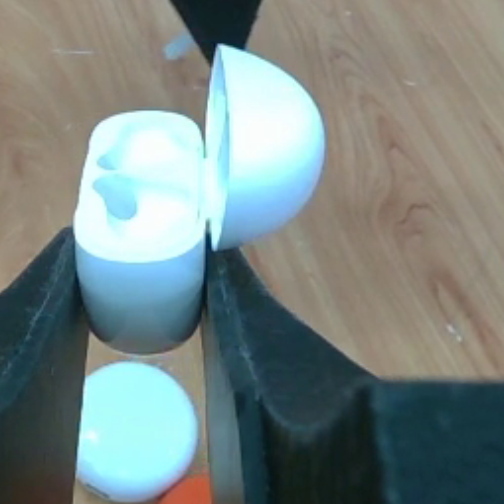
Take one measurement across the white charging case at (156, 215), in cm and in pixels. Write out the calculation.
Real size ≈ 4.8 cm
Endpoints: (83, 299), (283, 72)
Apparent size = √((283 − 83)² + (299 − 72)²) = 303 px
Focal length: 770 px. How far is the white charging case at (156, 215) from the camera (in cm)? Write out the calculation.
Distance from the camera = focal length × real size / apparent size = 770 × 4.8 / 303 = 12.2 cm
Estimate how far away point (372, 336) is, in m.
0.34
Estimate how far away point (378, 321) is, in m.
0.35
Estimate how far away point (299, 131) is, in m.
0.12
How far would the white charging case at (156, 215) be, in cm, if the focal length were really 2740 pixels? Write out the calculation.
Distance from the camera = focal length × real size / apparent size = 2740 × 4.8 / 303 = 43.4 cm
